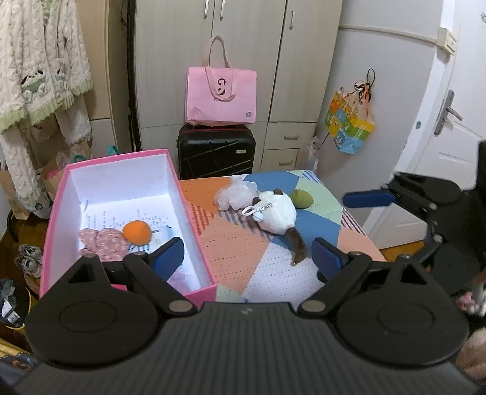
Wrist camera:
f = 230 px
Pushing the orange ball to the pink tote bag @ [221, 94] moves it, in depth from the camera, farther
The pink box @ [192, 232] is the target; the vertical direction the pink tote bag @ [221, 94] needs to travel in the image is down.
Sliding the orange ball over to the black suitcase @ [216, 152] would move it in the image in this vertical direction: up.
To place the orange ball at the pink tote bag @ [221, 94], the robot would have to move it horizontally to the right in the image.
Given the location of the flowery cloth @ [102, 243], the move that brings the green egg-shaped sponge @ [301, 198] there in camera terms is 13.0in left, 2.4in down and 7.1in back.
